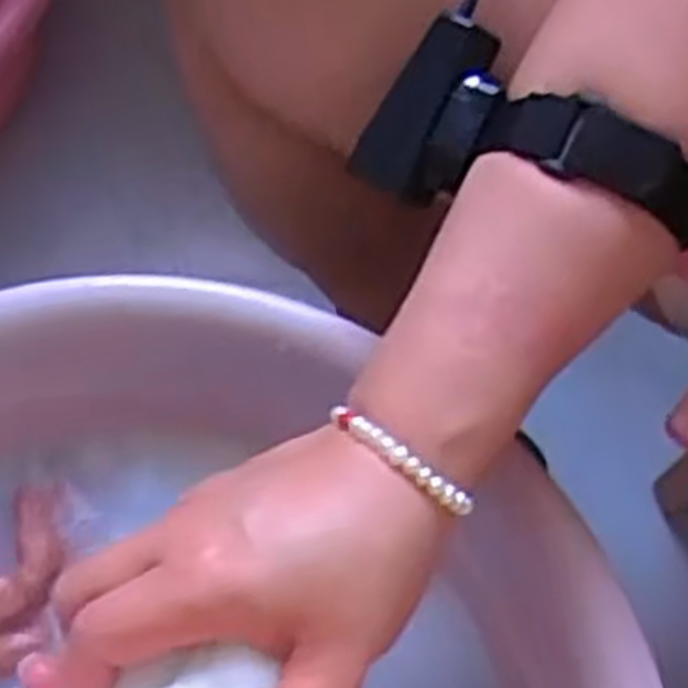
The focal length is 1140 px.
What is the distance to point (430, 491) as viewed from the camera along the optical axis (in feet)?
1.220

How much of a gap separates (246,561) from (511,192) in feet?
0.488

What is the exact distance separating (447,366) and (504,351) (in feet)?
0.063

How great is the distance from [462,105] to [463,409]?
0.111 metres

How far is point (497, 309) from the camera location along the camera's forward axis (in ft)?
1.220

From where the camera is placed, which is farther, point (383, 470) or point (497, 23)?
point (497, 23)

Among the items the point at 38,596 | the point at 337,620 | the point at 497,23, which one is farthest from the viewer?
the point at 38,596

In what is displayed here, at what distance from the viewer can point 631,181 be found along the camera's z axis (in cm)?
37.2

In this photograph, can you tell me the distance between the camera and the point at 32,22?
2.635 ft

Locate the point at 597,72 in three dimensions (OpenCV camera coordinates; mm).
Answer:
(85, -92, 388)

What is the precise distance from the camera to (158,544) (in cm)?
37.7

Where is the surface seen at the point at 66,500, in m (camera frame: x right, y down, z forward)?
(-0.126, 0.071, 0.514)

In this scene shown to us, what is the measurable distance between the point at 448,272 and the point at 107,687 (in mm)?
176

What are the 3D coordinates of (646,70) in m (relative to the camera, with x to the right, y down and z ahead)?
(0.102, -0.092, 0.388)

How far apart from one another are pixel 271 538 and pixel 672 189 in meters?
0.171

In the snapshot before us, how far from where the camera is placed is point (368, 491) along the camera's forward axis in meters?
0.368

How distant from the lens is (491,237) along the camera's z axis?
15.03 inches

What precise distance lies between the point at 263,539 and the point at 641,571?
65.4 cm

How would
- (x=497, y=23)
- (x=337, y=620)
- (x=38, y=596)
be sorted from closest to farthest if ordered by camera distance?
(x=337, y=620) < (x=497, y=23) < (x=38, y=596)

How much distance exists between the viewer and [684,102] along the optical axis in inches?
15.48

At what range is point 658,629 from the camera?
0.942m

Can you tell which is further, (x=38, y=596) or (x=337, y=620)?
(x=38, y=596)
